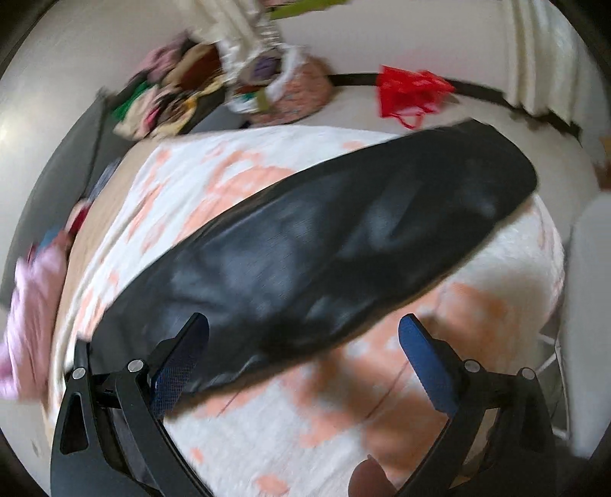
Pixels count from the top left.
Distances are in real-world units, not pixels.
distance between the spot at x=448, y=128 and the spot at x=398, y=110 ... 98.9 cm
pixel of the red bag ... x=408, y=91
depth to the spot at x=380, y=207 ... 12.4 cm
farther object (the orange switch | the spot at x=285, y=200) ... orange switch not found
